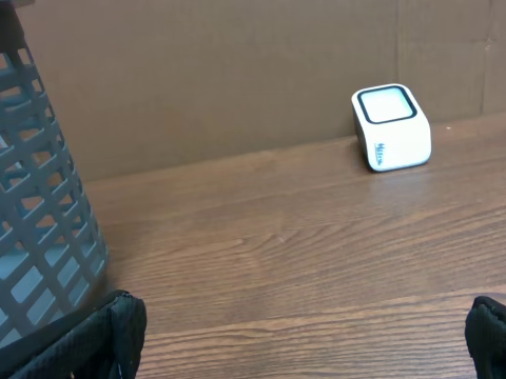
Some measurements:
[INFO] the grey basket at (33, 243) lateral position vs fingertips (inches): left: 7.7
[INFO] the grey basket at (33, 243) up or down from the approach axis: down
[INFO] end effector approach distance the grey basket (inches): 5.3
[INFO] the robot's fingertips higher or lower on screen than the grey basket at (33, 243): lower
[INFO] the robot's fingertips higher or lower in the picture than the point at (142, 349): higher
